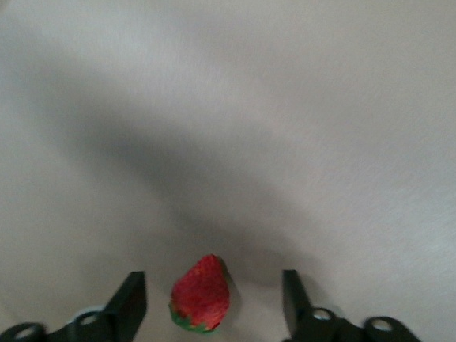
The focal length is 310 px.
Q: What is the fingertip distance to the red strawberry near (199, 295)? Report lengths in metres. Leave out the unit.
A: 0.015
